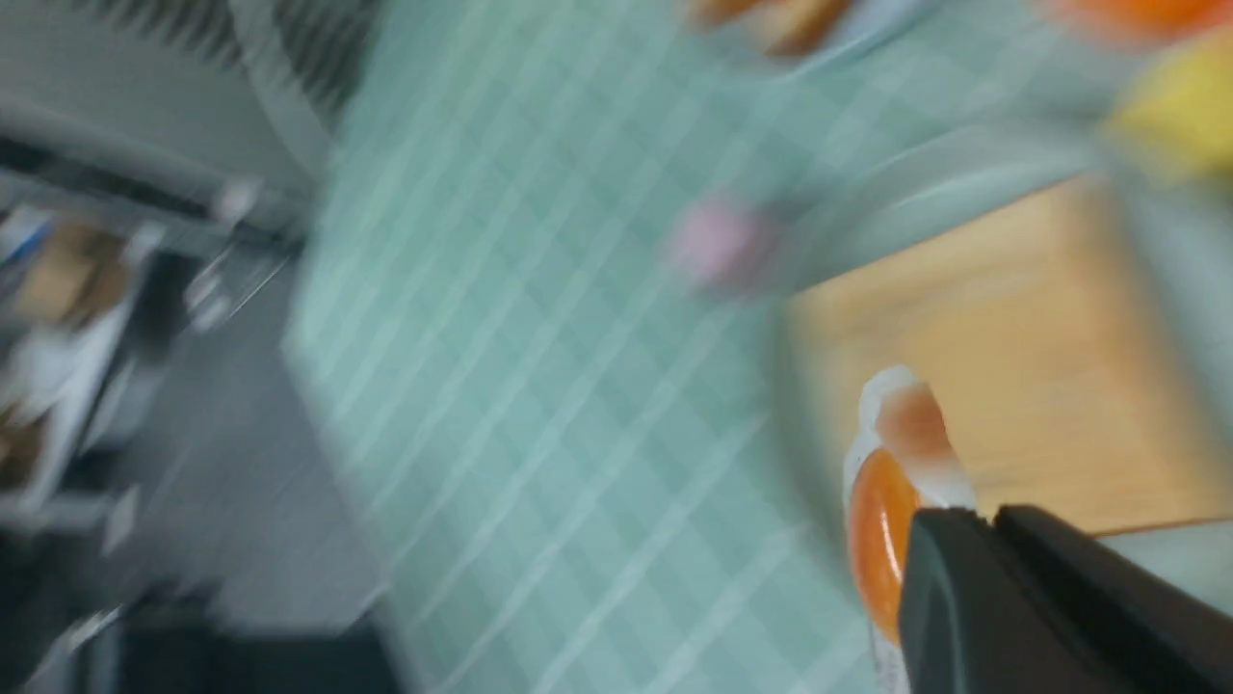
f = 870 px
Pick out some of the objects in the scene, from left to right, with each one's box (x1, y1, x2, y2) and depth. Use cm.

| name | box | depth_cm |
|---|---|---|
| cardboard box | [0, 409, 45, 489] | 235.6 |
| cardboard box | [13, 223, 129, 326] | 219.9 |
| pink object | [667, 194, 781, 291] | 41.0 |
| white plate | [772, 122, 1233, 614] | 27.7 |
| wooden cutting board | [790, 179, 1233, 534] | 29.5 |
| yellow object | [1110, 29, 1233, 182] | 26.4 |

